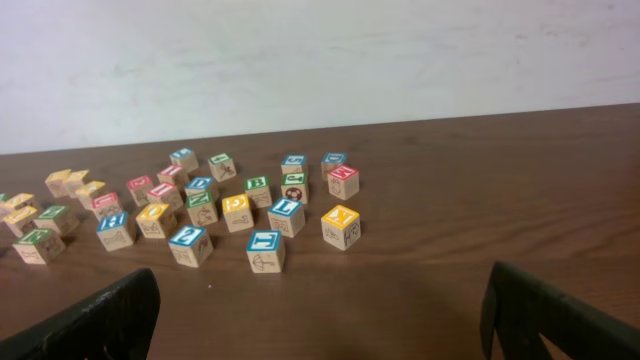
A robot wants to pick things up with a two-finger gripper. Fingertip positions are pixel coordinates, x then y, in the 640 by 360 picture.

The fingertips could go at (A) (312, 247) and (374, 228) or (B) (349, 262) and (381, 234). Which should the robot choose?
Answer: A

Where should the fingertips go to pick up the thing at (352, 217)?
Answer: [[322, 255], [368, 219]]

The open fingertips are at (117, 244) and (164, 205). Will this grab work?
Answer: No

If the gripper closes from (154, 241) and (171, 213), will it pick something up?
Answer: Yes

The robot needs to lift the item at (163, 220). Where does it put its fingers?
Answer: [[140, 250], [186, 209]]

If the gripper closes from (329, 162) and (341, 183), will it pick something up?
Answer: No

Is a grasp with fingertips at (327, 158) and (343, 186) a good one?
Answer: No

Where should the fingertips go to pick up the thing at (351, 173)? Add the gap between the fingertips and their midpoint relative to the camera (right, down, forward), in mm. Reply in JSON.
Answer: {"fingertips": [[319, 181], [376, 186]], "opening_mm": 78, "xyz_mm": [40, 7, 431]}

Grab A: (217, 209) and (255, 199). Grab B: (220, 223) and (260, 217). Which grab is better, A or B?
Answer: B

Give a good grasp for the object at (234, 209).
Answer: [[219, 223], [261, 213]]

